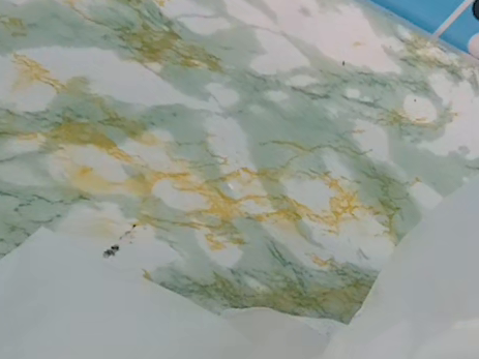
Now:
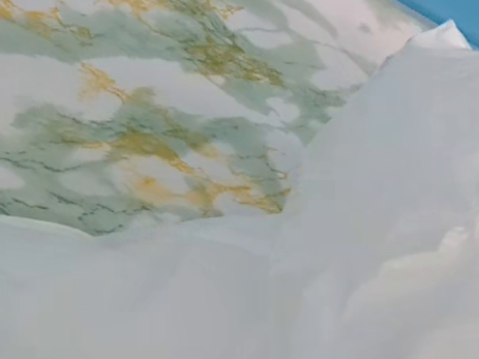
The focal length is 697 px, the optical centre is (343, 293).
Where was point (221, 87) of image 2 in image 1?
[159, 74]
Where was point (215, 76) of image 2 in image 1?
[152, 63]
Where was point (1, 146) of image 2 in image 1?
out of view
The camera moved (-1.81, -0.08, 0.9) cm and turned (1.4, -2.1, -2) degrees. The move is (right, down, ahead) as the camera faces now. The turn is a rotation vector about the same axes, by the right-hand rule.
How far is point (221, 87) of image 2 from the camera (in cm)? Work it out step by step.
In image 1: (159, 74)
Lens distortion: small, but non-square pixels can throw off triangulation
Depth by eye ≈ 40.2 cm
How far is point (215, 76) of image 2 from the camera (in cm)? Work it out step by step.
In image 1: (152, 63)
Lens distortion: small, but non-square pixels can throw off triangulation
Depth by eye ≈ 40.3 cm
